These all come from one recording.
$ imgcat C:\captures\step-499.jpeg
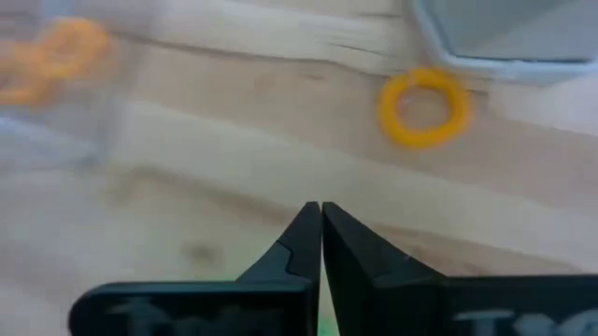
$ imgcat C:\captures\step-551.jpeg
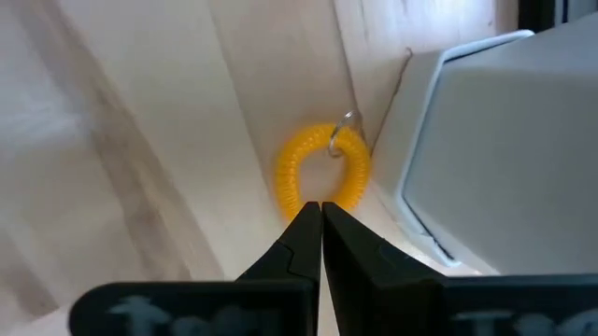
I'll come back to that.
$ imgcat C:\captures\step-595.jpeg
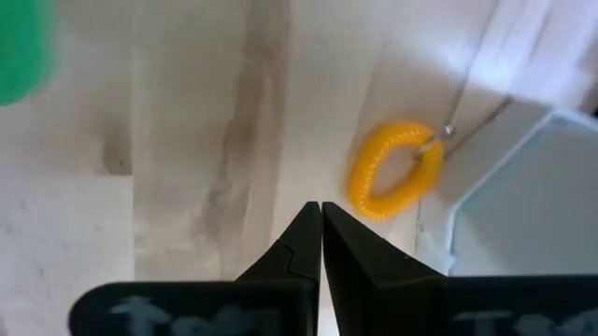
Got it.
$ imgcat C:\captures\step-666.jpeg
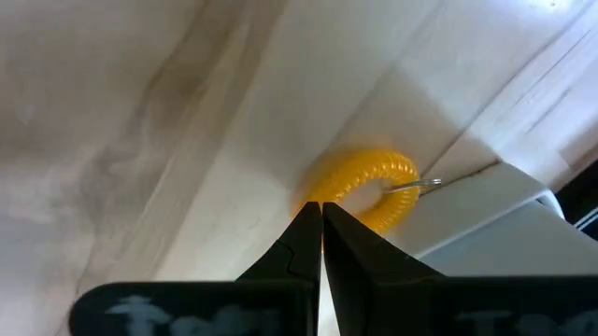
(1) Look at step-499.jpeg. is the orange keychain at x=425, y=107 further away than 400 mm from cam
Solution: no
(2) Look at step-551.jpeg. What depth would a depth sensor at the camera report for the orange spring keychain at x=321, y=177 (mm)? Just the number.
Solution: 146
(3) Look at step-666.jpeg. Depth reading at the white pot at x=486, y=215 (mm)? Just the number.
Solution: 129
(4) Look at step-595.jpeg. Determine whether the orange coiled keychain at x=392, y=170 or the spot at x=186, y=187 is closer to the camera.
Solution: spot at x=186, y=187
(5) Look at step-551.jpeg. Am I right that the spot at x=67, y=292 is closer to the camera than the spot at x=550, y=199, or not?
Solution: no
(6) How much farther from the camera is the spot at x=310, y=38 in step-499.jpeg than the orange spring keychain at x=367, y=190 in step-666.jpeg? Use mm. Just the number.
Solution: 89
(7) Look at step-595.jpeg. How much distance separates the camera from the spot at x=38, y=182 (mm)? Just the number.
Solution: 97
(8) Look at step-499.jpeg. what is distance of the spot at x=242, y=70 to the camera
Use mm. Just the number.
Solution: 220
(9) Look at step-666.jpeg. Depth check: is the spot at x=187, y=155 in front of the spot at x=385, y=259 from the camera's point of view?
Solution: no
